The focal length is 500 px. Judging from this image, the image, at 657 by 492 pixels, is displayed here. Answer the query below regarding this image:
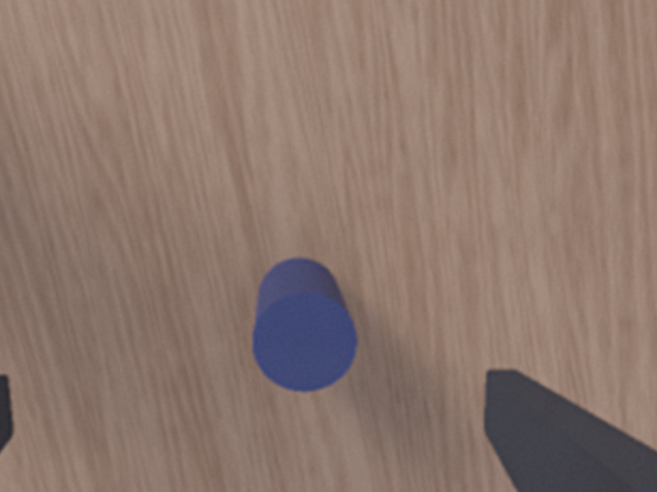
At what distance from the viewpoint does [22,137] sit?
0.502ft

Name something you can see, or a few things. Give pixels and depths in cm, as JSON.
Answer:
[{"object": "cylinder", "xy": [302, 326], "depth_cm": 13.6}]

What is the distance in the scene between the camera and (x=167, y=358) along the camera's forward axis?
174mm

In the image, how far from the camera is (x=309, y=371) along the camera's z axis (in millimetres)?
139

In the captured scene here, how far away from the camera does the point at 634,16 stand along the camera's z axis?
16.6cm

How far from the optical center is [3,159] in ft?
0.505

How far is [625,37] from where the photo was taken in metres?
0.167

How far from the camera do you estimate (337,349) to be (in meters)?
0.138

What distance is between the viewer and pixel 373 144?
16.6 cm
